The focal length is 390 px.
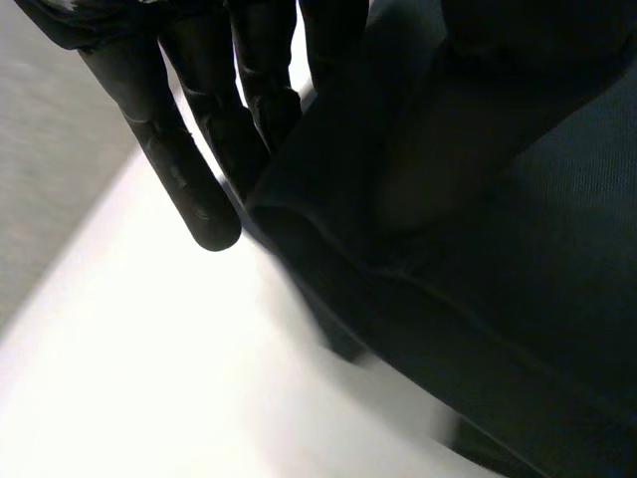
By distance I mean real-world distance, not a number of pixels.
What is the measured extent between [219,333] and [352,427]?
13.8cm

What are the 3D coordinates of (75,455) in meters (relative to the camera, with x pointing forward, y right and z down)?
(0.322, -0.203, 0.177)

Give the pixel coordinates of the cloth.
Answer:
(518, 298)

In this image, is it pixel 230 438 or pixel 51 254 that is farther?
pixel 51 254

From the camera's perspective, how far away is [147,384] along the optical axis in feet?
1.04

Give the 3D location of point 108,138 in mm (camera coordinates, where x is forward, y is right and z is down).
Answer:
(612, -332, -163)

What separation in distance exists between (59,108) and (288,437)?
1.898 ft

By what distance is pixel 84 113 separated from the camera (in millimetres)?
581

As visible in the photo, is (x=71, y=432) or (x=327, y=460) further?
(x=71, y=432)

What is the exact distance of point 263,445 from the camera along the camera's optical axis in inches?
9.06

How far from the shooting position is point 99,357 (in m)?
0.38

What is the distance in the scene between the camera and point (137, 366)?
1.106 feet

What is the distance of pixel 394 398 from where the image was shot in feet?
0.66

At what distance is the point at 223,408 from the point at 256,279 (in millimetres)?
97

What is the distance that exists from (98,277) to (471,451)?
18.20 inches

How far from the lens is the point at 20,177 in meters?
0.55

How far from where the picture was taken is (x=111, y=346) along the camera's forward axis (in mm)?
380
